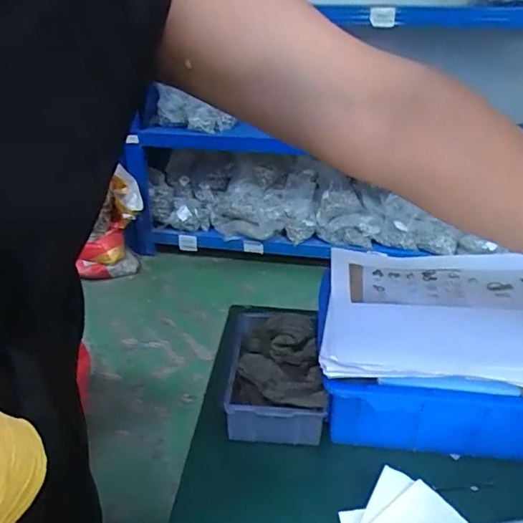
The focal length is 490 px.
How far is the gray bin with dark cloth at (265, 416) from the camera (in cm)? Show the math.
Endpoints: (274, 312), (274, 443)
Physical size: about 13.7 cm
Apparent size = 443 - 312 = 131 px
Depth = focal length * physical size / apparent size = 490 * 13.7 / 131 = 51.2 cm
